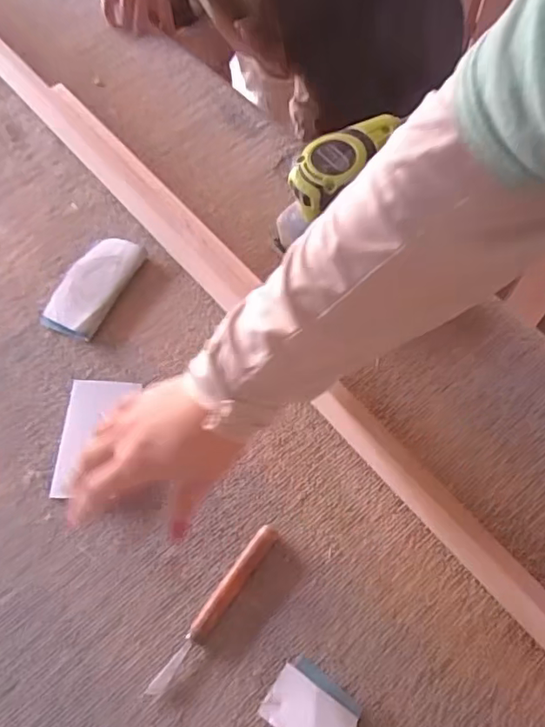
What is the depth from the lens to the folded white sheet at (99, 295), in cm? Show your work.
Opposite edges: (123, 238), (60, 332)
True span parallel to the image plane ≈ 11.8 cm
Span in the image = √((123 − 60)² + (332 − 238)²) = 113 px
Focal length ≈ 530 px
Distance = focal length × true span / span in the image = 530 × 11.8 / 113 = 55.3 cm
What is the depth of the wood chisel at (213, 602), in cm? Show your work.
Opposite edges: (273, 527), (150, 696)
True span parallel to the image plane ≈ 17.3 cm
Span in the image = √((273 − 150)² + (696 − 527)²) = 209 px
Distance = focal length × true span / span in the image = 530 × 17.3 / 209 = 43.9 cm
